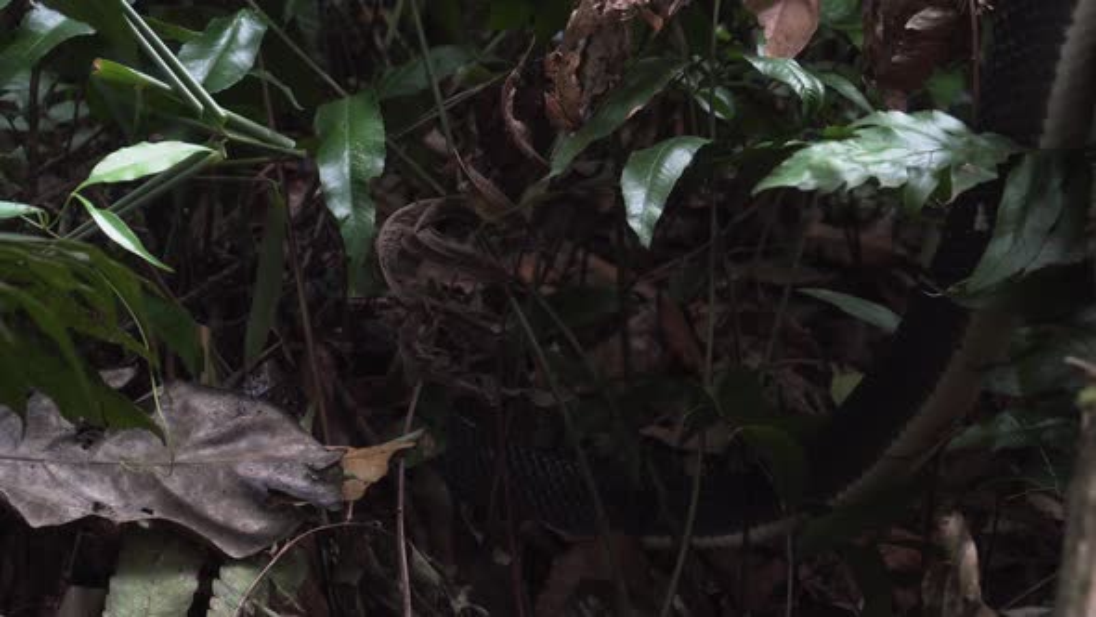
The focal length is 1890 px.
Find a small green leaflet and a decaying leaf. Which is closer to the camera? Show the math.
Small green leaflet: at (898, 158), depth ≈ 92.0 cm
Decaying leaf: at (370, 465), depth ≈ 104.9 cm
Depths: 92.0 < 104.9
Answer: small green leaflet
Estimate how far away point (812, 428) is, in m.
1.198
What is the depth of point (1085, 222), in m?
0.953
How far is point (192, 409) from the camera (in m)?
1.068
